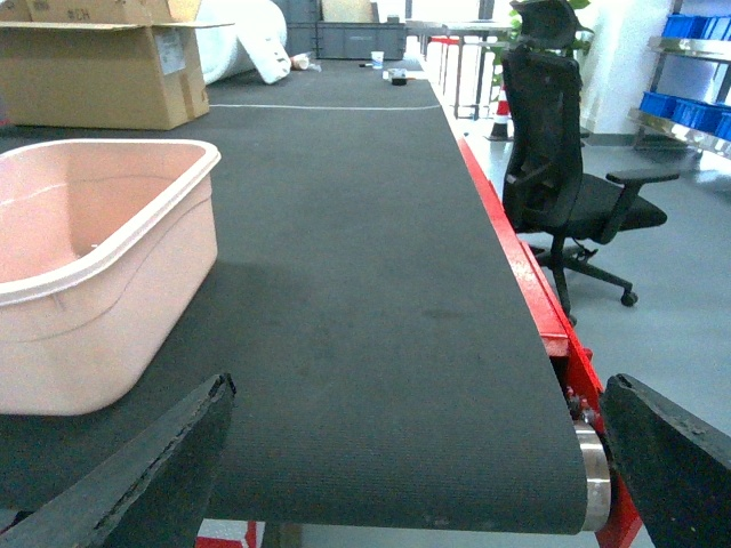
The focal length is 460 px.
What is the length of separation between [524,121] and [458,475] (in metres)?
1.633

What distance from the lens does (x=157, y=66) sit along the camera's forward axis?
3.685 feet

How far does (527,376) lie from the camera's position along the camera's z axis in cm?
41.6

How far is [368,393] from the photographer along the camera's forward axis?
39.8 cm

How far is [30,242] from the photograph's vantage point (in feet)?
1.689

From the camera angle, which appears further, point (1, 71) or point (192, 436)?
point (1, 71)

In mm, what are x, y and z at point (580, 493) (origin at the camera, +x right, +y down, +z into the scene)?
(157, 159, 344)

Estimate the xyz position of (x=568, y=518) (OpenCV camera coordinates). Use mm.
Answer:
(148, 180, 346)

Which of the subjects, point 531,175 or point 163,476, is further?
point 531,175

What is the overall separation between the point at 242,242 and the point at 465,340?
358 mm

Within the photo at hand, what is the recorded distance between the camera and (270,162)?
3.203 ft

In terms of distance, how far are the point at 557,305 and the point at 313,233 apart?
35.1 cm

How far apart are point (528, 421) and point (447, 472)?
0.082m

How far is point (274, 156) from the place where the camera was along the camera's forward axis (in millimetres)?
1009

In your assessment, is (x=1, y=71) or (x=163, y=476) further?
(x=1, y=71)

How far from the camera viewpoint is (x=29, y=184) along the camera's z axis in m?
0.514

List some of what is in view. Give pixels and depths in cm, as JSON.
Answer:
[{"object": "metal roller", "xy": [594, 481], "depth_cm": 35.2}, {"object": "black office chair", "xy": [560, 171], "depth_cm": 160.1}]

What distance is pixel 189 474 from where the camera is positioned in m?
0.084
